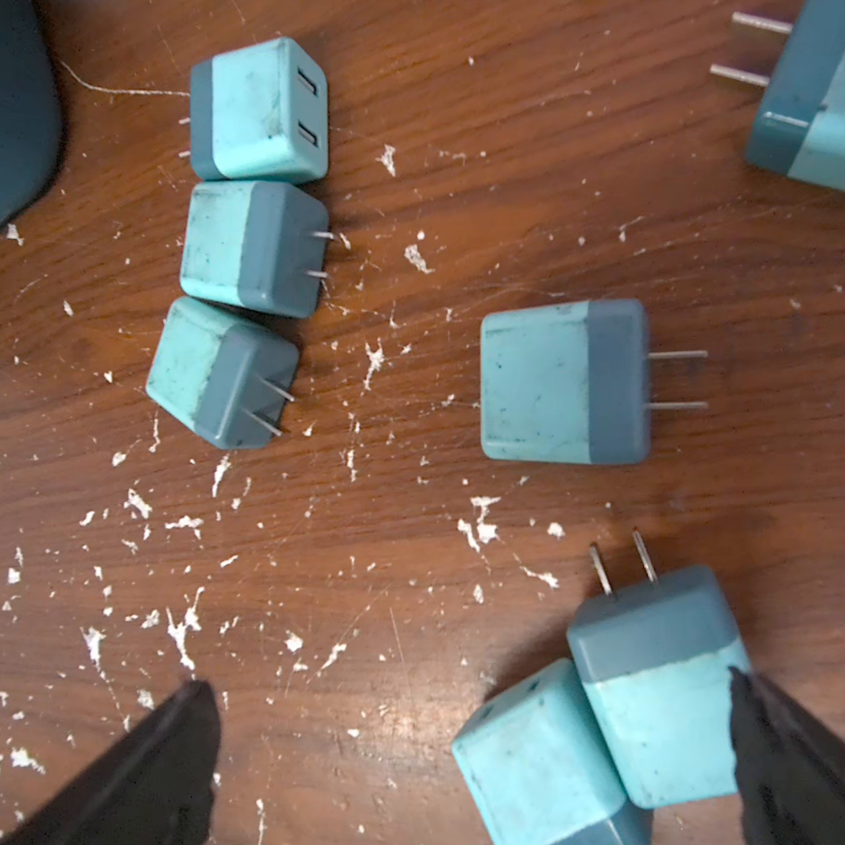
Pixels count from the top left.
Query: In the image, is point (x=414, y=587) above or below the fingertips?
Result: above
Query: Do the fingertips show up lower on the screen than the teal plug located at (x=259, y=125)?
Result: yes
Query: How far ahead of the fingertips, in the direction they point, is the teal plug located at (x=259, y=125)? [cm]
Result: about 14.9 centimeters
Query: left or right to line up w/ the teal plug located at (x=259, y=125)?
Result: left
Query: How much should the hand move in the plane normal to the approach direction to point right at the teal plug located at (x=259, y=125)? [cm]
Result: 7.0 centimeters to the left, then 8.7 centimeters up
